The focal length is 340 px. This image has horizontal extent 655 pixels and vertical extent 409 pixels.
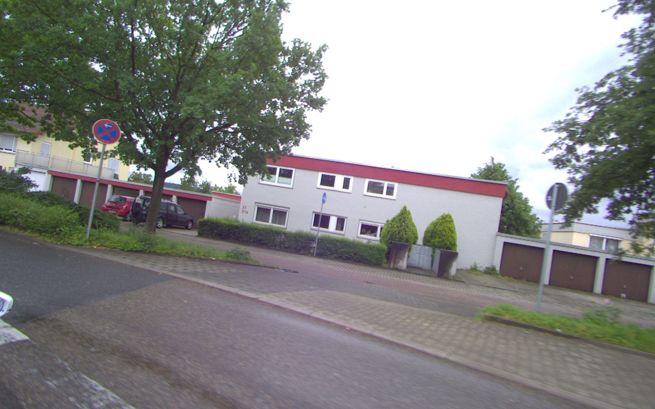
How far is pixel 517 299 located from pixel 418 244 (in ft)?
25.4

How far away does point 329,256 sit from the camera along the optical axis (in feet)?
56.7

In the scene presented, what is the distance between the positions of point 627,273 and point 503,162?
13.2 metres

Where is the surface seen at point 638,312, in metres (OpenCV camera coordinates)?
(13.53, 4.15, 14.73)

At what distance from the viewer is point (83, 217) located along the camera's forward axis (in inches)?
415

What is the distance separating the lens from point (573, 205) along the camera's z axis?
347 inches

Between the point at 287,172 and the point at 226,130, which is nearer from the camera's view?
the point at 226,130

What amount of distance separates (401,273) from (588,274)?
11.9 metres

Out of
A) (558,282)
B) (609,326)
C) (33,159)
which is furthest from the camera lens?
(33,159)

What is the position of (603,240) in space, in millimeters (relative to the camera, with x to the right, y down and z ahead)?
(23110, 2172, 28367)

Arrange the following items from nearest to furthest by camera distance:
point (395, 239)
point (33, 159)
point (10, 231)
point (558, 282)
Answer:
point (10, 231) → point (395, 239) → point (558, 282) → point (33, 159)

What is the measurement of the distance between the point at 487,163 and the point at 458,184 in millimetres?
10981

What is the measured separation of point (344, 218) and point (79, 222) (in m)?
14.7

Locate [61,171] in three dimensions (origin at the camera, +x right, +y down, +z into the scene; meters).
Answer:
(-20.44, -3.07, 25.75)

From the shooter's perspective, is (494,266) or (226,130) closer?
(226,130)

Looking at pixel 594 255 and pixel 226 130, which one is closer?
pixel 226 130

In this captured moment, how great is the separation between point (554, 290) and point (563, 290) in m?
0.81

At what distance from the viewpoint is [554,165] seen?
10350 mm

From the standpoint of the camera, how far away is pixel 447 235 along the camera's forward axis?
59.2 feet

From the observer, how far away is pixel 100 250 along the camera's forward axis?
26.3 feet

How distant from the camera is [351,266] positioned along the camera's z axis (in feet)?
52.4

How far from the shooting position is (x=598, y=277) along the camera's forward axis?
1920 cm

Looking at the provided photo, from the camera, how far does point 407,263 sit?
16.6m
